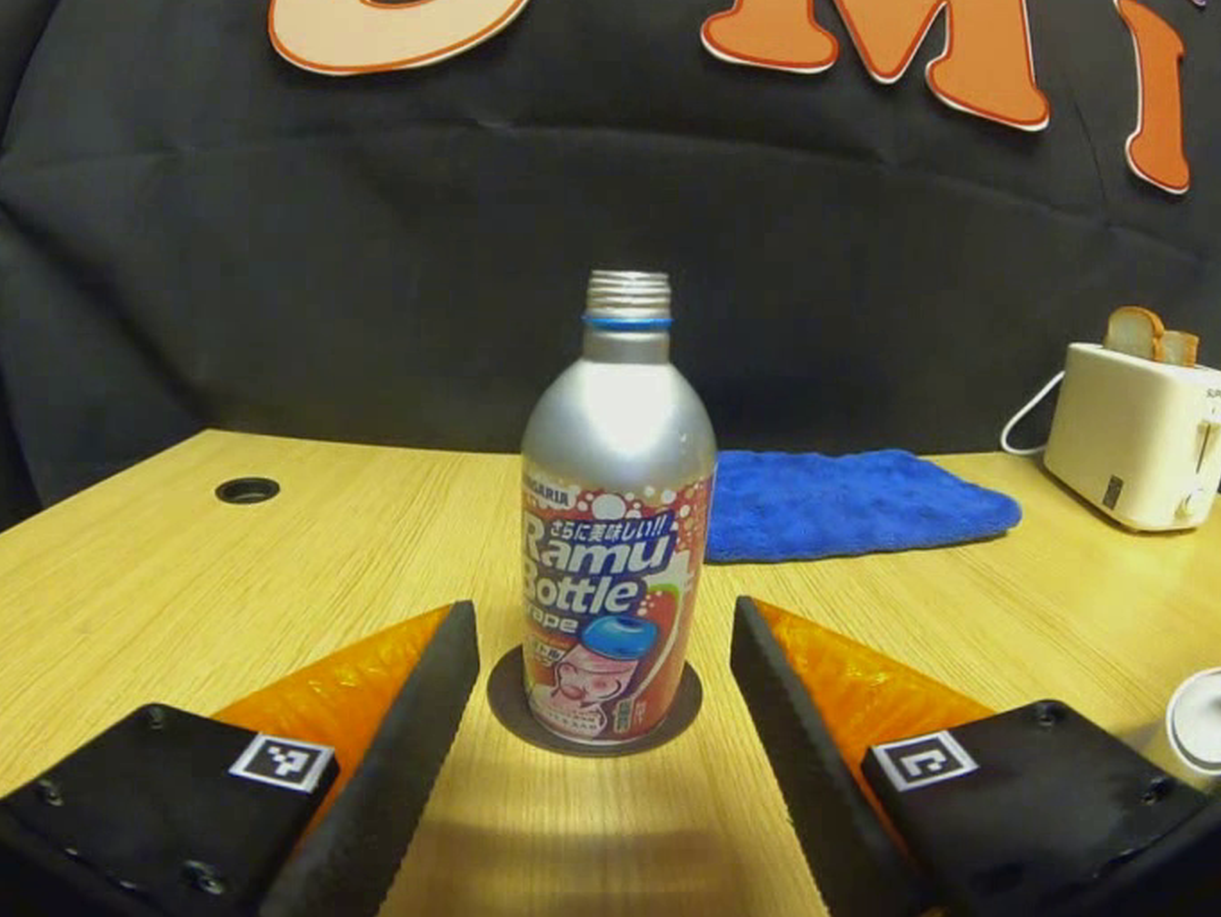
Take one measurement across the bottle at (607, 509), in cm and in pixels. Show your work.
True span ≈ 5.7 cm
Edges: (521, 509), (711, 509)
Apparent span = 711 - 521 = 190 px
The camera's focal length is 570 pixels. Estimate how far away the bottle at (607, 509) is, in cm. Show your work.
Distance = focal length × true span / apparent span = 570 × 5.7 / 190 = 17.1 cm
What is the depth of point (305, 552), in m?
0.317
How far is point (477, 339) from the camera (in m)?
0.492
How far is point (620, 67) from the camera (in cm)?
40.9
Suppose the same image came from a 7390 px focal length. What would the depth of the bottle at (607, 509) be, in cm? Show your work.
Distance = focal length × true span / apparent span = 7390 × 5.7 / 190 = 221.7 cm
